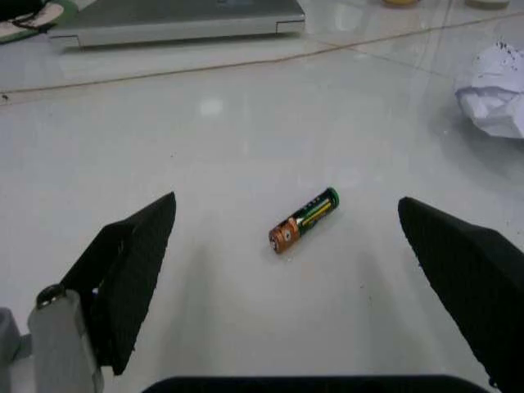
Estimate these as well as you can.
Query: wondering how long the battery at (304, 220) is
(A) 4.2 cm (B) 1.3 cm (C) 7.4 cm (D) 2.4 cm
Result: A
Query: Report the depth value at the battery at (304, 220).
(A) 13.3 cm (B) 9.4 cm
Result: A
